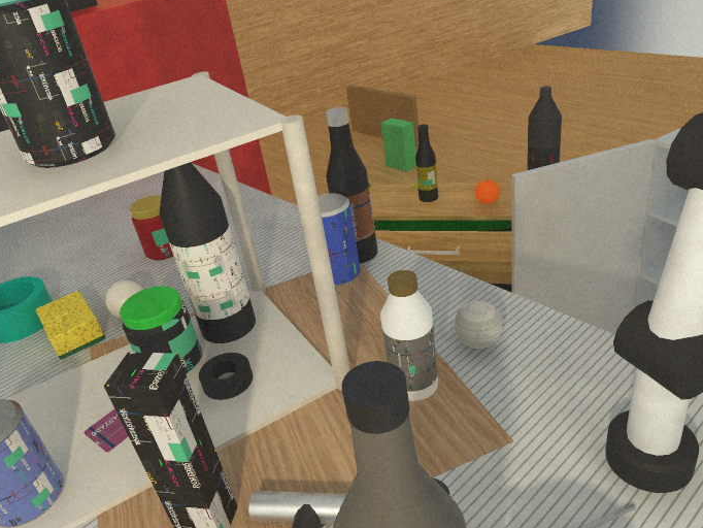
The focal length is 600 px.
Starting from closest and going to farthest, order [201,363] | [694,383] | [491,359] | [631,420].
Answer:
[694,383] → [631,420] → [491,359] → [201,363]

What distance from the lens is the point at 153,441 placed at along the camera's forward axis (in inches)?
19.21

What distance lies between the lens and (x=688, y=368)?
46.0 centimetres

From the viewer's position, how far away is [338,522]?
1.095ft

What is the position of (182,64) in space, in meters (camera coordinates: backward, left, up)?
(-1.470, 0.411, 0.486)

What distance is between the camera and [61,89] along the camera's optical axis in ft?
1.609

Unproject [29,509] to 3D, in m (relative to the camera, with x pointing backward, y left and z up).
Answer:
(-0.587, 0.317, -0.242)

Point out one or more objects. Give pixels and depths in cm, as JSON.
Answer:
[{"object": "jar", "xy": [161, 325], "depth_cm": 70.7}, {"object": "bottle", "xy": [350, 182], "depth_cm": 85.5}, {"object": "ball", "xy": [478, 324], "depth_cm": 69.7}]

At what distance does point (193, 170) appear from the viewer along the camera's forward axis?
2.297 ft

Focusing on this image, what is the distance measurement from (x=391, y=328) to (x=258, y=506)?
0.214 m

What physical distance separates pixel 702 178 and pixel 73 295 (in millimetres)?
817

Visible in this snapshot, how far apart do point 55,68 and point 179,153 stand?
0.380 ft

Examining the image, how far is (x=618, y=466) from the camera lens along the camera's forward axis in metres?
0.549

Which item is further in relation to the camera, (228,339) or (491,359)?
(228,339)

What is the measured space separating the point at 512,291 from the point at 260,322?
78.7cm

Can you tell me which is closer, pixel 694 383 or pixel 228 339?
pixel 694 383

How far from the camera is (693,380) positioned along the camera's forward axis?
0.471 metres

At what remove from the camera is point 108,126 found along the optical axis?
1.771 ft
